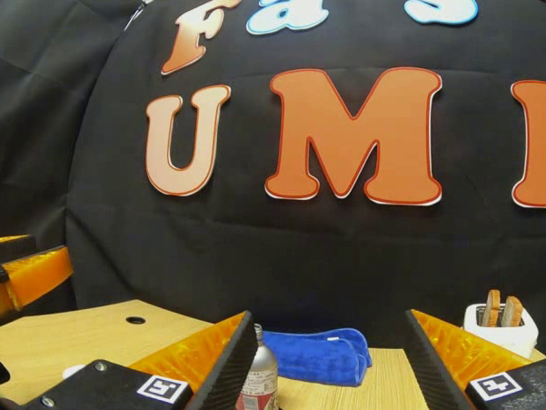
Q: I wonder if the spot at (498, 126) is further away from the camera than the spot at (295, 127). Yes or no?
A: No
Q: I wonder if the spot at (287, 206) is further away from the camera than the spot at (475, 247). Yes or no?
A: Yes
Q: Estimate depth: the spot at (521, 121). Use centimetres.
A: Approximately 39.0 centimetres
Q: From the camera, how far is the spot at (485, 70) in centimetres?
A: Approximately 42.0 centimetres
